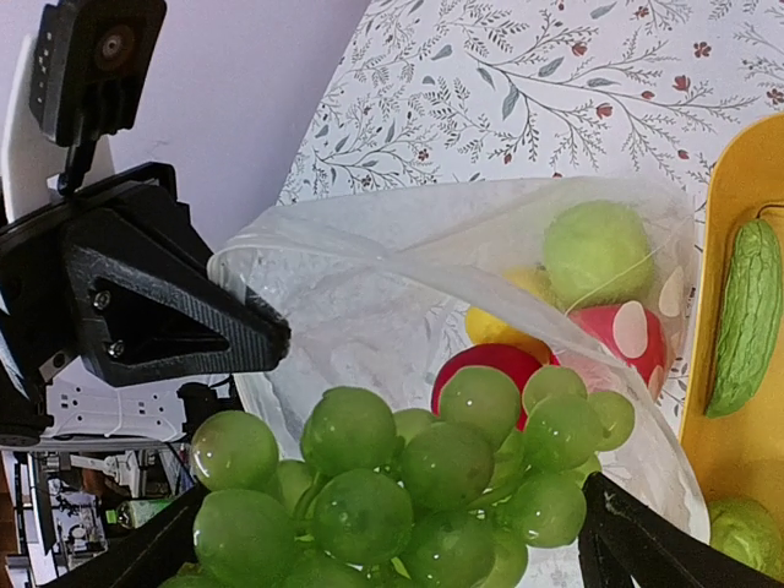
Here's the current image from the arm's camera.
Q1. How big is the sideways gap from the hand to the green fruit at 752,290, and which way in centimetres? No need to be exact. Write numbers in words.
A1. right by twenty-one centimetres

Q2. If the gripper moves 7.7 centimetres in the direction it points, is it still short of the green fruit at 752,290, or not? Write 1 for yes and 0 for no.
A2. 1

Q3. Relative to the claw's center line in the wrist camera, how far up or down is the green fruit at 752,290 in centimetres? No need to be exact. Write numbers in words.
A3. up by one centimetre

